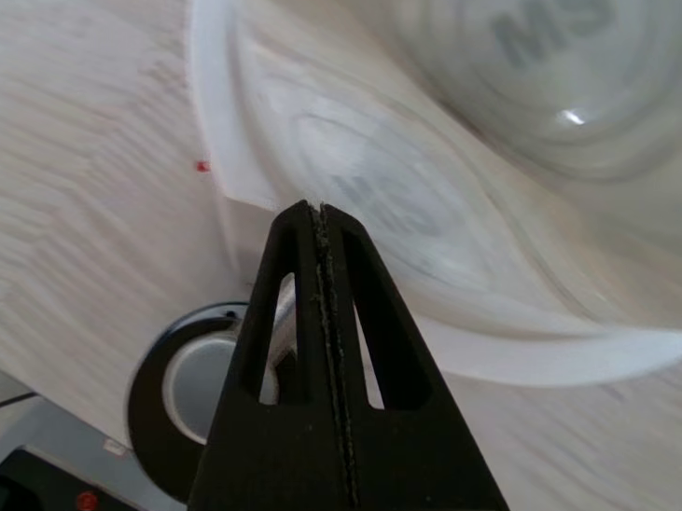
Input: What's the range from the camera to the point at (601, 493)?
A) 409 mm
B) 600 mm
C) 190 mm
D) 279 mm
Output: A)
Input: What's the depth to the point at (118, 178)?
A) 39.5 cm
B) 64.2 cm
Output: A)
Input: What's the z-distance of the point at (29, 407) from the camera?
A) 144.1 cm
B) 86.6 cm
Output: B)
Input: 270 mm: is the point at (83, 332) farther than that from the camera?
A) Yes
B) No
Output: A)
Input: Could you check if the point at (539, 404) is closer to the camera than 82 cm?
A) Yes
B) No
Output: A)
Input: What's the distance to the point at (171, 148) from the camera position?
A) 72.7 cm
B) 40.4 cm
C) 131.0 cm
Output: B)
